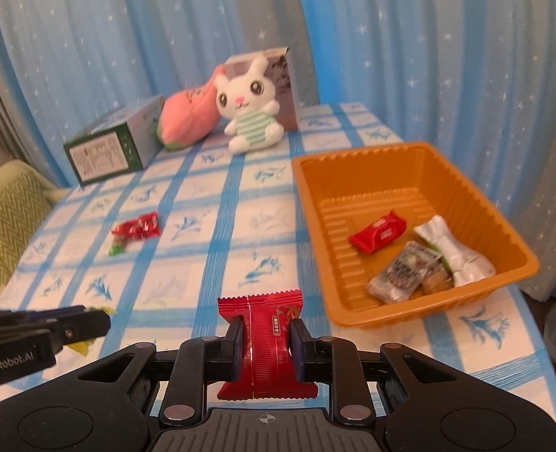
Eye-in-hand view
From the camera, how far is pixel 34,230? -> 104.5 centimeters
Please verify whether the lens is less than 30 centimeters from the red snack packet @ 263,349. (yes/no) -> Yes
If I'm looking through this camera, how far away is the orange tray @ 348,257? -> 35.2 centimeters
